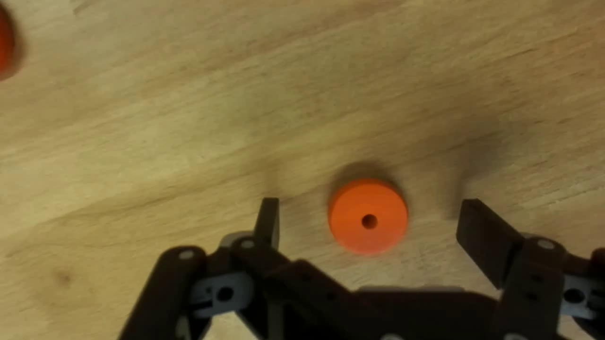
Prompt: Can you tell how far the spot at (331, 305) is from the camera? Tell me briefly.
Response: The camera is 8.1 centimeters from the spot at (331, 305).

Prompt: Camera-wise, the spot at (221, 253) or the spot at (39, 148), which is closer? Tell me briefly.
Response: The spot at (221, 253) is nearer.

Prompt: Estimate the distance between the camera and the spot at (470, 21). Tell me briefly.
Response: Around 14.4 centimeters.

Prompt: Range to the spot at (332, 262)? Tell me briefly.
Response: About 17.7 centimeters.

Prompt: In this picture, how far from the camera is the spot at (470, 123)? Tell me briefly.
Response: Roughly 15.5 centimeters from the viewpoint.

